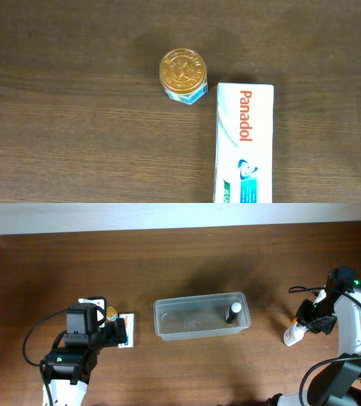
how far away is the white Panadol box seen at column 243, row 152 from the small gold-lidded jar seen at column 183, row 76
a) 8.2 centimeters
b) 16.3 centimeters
a
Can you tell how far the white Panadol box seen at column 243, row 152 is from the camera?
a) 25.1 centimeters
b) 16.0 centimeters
a
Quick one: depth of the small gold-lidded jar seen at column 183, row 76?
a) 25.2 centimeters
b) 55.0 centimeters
a
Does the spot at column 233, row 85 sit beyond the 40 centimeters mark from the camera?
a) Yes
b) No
b
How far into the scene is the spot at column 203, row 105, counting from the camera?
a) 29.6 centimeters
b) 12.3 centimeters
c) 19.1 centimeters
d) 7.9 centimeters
a
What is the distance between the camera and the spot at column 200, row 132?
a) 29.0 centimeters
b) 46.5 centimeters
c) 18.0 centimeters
a
